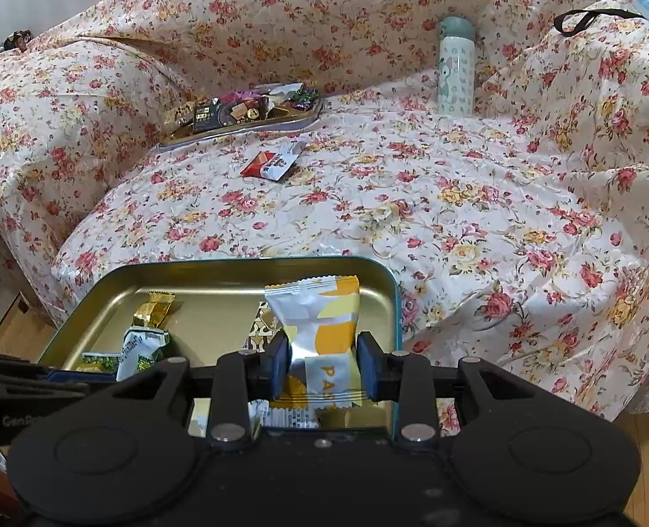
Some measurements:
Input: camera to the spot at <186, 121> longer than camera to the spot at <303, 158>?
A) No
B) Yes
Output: B
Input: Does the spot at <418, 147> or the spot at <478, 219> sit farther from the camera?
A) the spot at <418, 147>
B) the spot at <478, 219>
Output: A
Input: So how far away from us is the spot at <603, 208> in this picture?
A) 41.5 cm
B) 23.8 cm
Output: B
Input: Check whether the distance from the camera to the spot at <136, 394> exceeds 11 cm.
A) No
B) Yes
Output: A
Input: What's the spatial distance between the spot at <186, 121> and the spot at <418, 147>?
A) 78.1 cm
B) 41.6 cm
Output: B
